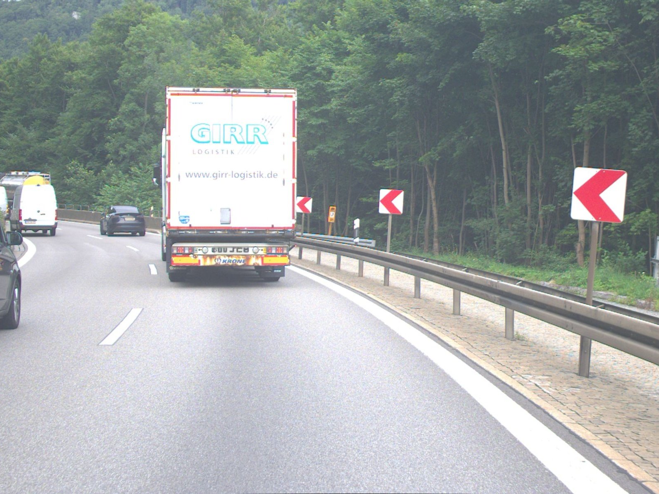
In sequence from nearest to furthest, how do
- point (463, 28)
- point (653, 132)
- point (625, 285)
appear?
point (625, 285) → point (653, 132) → point (463, 28)

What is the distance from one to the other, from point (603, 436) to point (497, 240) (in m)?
53.0

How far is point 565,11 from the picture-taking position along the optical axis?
46735 millimetres

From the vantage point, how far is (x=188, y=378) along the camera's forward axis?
13233 mm

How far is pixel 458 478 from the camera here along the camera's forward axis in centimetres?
833

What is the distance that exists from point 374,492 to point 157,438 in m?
2.40

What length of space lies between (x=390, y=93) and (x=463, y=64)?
30.5 feet

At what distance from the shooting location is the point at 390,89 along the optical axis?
65784 mm

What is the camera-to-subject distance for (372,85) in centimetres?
7257

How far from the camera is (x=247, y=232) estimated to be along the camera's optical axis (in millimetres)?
26886

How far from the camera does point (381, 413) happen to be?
11027mm

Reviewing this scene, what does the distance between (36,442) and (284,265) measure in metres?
17.8

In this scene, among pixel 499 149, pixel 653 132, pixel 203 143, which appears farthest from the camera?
pixel 499 149

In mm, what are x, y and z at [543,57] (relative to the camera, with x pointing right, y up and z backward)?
(7823, 6862, -51389)

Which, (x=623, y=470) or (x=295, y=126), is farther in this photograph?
(x=295, y=126)

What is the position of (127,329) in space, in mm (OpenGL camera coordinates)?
(-2626, -1066, -18434)

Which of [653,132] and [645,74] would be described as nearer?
[653,132]

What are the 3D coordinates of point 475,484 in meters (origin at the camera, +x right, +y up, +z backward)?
(0.84, -1.35, -8.07)

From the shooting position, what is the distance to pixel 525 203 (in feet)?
180

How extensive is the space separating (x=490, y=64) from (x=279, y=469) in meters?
47.4

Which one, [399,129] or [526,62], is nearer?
[526,62]

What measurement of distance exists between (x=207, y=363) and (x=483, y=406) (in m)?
4.09

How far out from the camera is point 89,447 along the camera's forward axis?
9.45 meters
